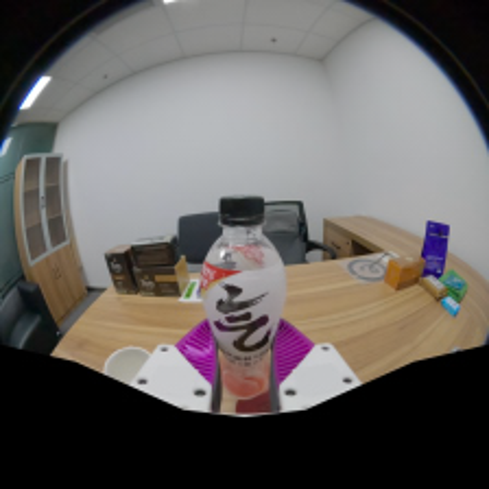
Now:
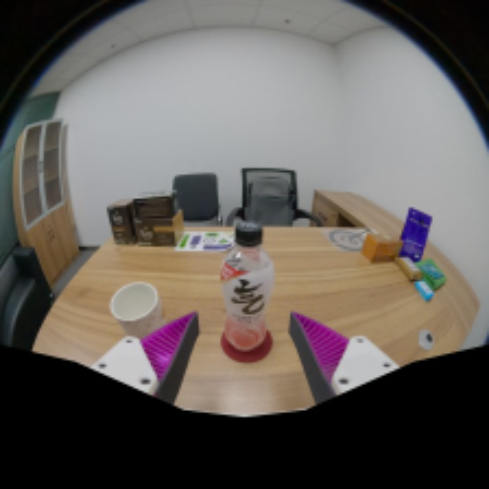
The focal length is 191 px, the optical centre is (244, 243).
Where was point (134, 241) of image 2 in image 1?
[135, 290]
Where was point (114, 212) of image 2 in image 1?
[112, 260]
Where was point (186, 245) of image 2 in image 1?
[192, 295]
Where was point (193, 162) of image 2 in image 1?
[197, 202]
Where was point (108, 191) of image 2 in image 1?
[112, 233]
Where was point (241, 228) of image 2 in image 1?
moved
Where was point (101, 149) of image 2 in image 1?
[103, 189]
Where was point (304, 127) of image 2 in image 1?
[305, 154]
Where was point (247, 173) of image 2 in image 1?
hidden
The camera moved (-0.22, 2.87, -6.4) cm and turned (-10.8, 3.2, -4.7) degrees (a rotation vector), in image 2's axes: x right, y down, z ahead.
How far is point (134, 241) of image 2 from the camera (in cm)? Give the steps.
Match in image 1: (135, 290)
Lens distortion: too large to triangulate
Depth by eye ≈ 59.4 cm
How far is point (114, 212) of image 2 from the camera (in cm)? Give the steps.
Match in image 1: (112, 260)
Lens distortion: too large to triangulate
Depth by eye ≈ 53.1 cm
